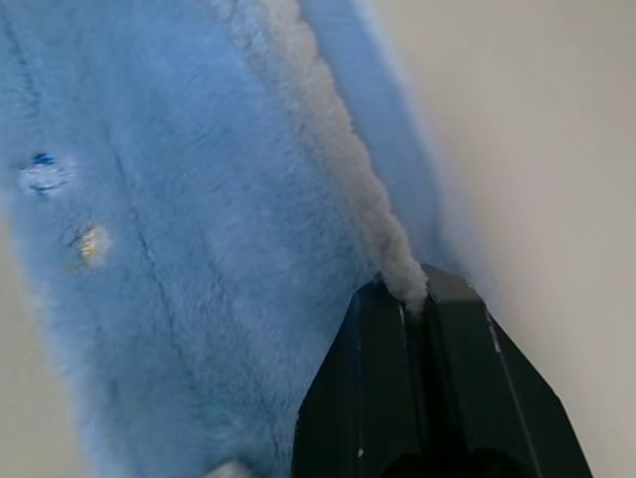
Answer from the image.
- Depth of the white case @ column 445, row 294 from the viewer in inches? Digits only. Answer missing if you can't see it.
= missing
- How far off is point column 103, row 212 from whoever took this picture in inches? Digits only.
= 4.2
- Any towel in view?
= Yes
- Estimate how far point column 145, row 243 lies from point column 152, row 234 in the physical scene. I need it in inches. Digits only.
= 0.1
